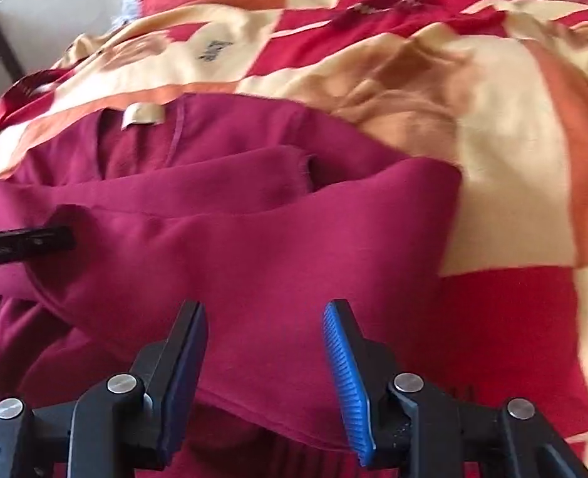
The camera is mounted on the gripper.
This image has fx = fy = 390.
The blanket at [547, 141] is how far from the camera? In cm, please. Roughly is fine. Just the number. 23
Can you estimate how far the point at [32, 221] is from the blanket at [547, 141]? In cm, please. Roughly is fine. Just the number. 43
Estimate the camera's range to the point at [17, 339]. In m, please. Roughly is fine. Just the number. 0.23
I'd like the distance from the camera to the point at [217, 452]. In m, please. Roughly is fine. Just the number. 0.17
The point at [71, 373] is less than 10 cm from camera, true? no
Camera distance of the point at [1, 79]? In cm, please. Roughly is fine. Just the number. 141
